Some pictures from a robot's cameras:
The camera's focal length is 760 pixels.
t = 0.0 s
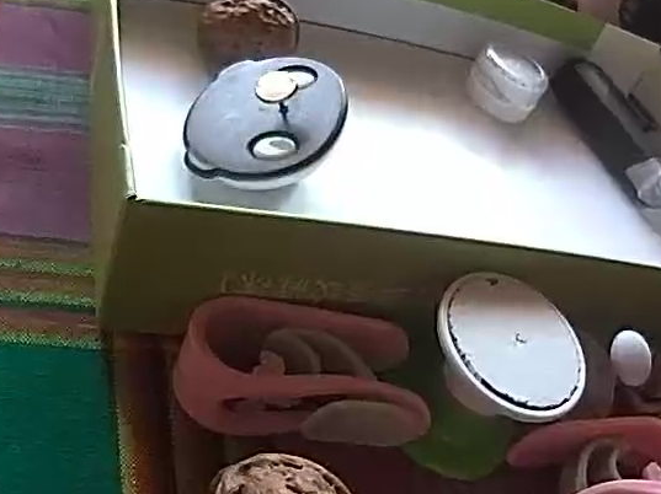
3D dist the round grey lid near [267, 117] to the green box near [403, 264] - 57mm
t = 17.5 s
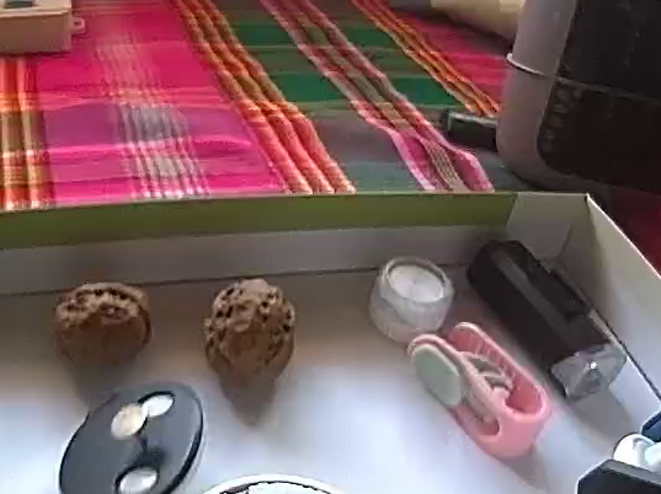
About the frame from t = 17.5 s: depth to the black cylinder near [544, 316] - 254mm
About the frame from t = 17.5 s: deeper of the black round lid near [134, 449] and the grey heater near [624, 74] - the grey heater
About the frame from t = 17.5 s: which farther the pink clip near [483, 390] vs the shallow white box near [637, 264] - the shallow white box
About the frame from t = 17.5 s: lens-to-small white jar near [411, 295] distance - 251mm
